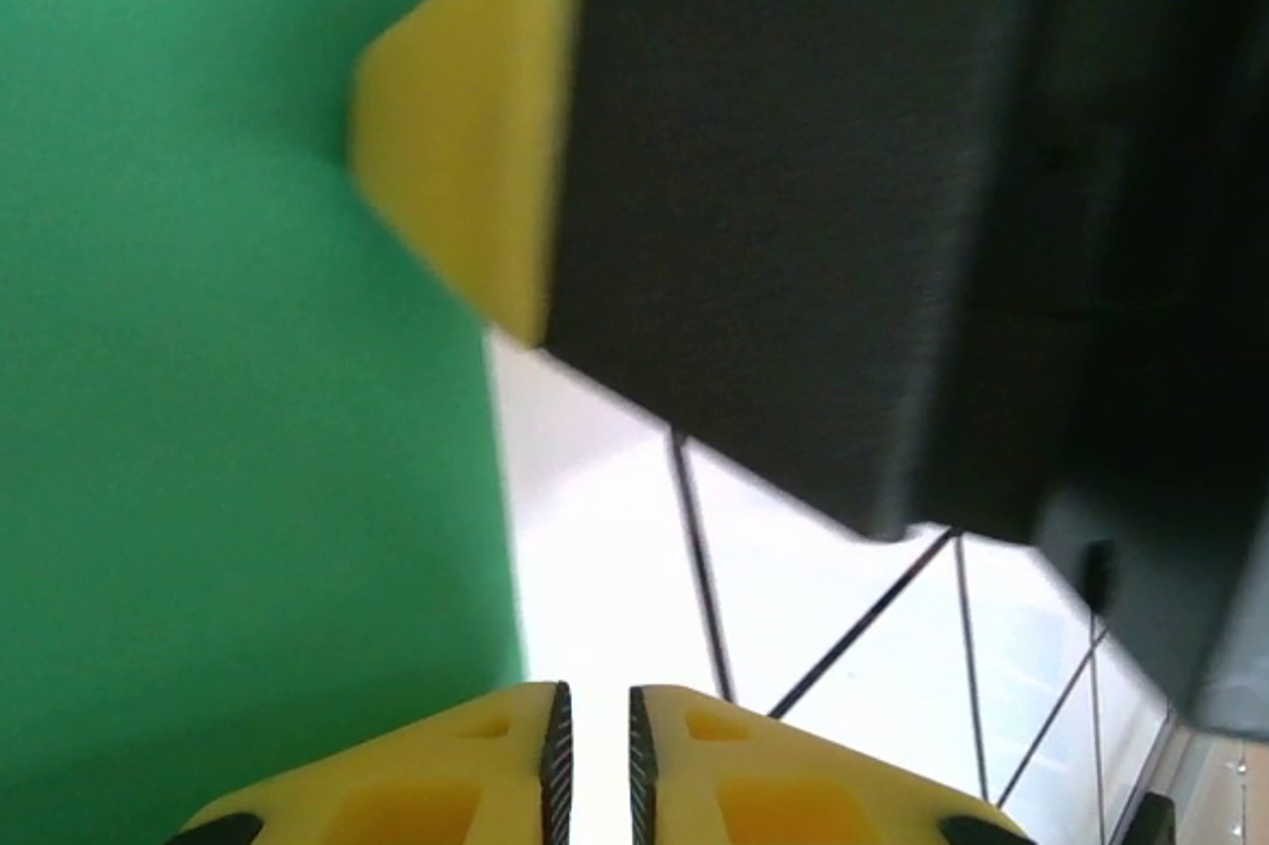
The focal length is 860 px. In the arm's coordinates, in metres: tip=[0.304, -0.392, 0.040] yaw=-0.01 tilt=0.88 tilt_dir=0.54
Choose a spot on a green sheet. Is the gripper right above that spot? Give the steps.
Green sheet: pixel (205, 535)
Going straight down, the gripper lands at: (441, 658)
Offset right in the picture ≈ -0.031 m
Offset up in the picture ≈ 0.021 m
Picture right, in the arm's axes = (cos(yaw), sin(yaw)) = (cos(-0.01), sin(-0.01)) = (1.000, -0.010)
Picture up, in the arm's axes = (-sin(yaw), cos(yaw)) = (0.010, 1.000)
Move = offset right × picture right + offset up × picture up = -0.031 × (1.000, -0.010) + 0.021 × (0.010, 1.000) = (-0.031, 0.021) m
New position = tip + move = (0.304, -0.392) + (-0.031, 0.021) = (0.273, -0.371) m
Distance to move = √((-0.031)² + 0.021²) = 0.037 m
Lined up (within 0.02 m)? 0.037 ≥ 0.02, so no
